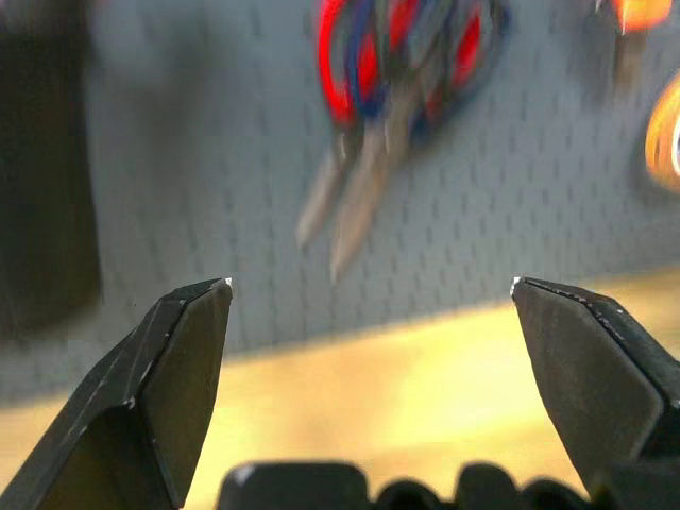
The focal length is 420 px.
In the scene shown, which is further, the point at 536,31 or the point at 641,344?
the point at 536,31

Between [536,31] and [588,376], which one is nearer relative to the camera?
[588,376]

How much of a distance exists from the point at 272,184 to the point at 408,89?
9.7 centimetres

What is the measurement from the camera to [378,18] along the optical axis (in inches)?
8.23

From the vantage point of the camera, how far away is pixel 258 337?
346 millimetres

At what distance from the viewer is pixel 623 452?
2.66 inches

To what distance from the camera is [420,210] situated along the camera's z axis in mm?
307

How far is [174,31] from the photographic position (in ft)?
0.630

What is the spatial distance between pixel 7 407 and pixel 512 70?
437 millimetres

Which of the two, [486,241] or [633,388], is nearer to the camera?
[633,388]

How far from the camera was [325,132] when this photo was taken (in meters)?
0.243

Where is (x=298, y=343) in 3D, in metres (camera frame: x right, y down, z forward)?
(-0.037, 0.076, 0.365)

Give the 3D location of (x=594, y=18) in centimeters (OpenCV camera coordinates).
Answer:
(15.1, -14.2, 24.6)

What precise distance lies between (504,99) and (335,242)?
0.146 metres

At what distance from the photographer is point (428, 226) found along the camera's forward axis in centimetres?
32.0

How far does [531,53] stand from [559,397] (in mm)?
233

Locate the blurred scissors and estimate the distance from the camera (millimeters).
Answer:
(371, 160), 264 millimeters

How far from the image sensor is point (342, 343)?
0.376 m
